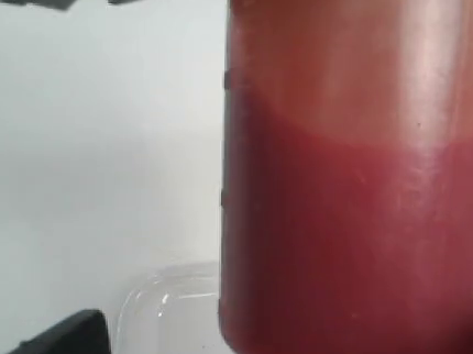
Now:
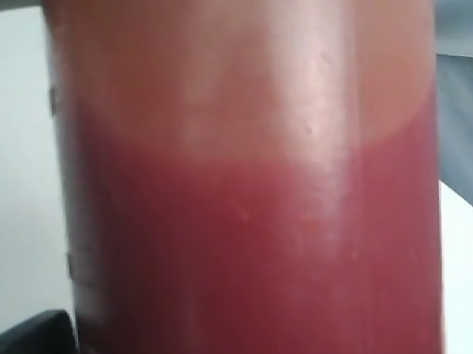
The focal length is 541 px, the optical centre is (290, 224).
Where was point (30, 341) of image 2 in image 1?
on the gripper
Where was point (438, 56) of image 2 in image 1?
out of view
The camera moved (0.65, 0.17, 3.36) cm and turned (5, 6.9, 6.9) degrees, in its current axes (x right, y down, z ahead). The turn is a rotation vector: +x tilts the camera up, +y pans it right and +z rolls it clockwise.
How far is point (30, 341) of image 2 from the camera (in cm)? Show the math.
In image 1: it moves with the camera, so can't triangulate
Depth: about 9.7 cm
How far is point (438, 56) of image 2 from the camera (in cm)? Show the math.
In image 1: out of view, so can't triangulate
Depth: about 102.0 cm
